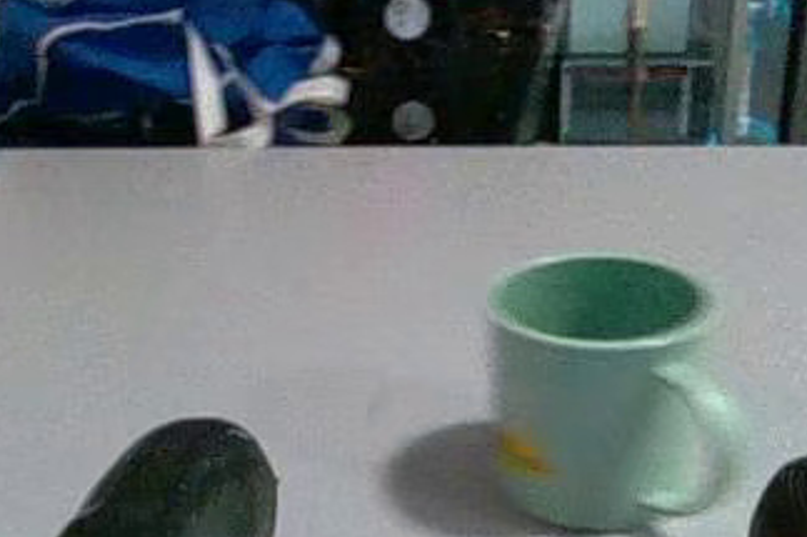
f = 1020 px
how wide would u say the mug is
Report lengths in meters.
0.079 meters
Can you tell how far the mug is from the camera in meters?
0.332 meters
